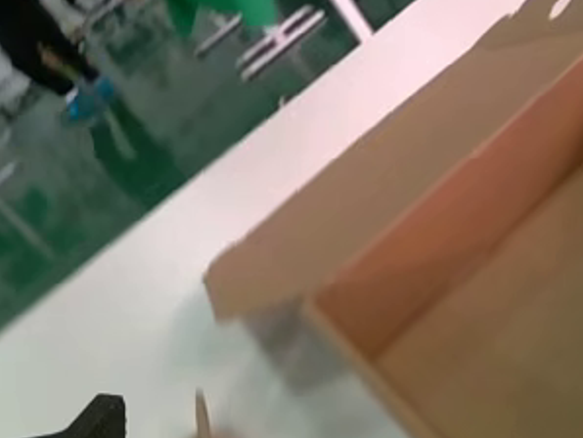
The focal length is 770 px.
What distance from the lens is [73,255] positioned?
120.95 inches

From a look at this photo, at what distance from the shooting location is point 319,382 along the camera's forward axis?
0.42 metres

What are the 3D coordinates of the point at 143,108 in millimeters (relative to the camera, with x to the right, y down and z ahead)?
(-814, -620, 4301)

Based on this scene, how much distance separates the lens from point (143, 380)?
54.0 cm

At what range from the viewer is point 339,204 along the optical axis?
0.45 metres

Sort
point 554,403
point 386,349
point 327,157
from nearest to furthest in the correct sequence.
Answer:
point 554,403 < point 386,349 < point 327,157

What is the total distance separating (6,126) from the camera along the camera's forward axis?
5.96 meters

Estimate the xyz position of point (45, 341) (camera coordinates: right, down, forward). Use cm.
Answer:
(-21.0, 10.3, 69.8)

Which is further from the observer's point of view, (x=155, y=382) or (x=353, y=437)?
(x=155, y=382)

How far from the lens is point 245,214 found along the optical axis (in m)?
0.65

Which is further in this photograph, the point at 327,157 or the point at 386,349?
the point at 327,157

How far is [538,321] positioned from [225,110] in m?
3.18

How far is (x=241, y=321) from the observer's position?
20.52 inches

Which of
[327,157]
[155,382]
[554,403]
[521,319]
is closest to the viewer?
[554,403]

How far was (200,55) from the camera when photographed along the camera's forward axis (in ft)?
14.64

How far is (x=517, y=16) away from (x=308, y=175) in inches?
8.35

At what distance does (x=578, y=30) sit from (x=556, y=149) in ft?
0.25

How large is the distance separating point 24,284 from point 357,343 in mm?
2985

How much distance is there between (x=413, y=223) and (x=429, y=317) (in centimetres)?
4.8

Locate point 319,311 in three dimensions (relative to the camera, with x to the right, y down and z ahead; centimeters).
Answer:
(1.4, 4.3, 37.4)

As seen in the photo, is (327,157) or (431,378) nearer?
(431,378)

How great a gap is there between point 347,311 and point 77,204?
3.40m

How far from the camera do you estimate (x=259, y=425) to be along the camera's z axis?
1.398 ft
